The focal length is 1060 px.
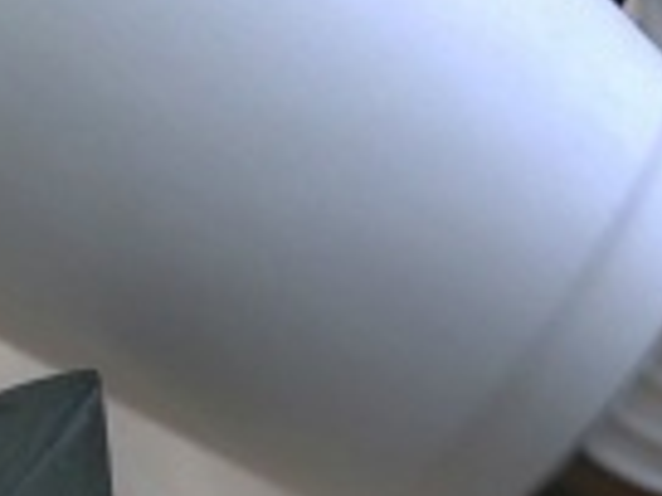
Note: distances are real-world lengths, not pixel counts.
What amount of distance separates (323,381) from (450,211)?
2.2 centimetres

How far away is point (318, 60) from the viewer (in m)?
0.100

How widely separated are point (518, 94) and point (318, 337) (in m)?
0.031

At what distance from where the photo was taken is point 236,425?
118mm

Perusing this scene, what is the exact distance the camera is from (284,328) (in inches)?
4.23

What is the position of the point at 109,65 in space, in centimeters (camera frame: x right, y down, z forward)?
(-1.9, -1.6, 9.8)

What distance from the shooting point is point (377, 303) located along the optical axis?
10.5 cm

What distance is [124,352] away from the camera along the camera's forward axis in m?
0.101

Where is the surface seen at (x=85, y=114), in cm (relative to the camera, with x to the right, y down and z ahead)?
(-2.2, -1.2, 9.9)

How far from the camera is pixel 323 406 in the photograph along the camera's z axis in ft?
0.367

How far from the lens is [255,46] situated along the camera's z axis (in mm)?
99

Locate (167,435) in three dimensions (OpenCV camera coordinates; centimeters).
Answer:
(-3.2, 3.7, 21.0)

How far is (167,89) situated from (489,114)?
0.099 feet

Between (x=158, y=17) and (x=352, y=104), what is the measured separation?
1.9cm

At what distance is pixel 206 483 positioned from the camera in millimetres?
204

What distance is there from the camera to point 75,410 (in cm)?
9.1
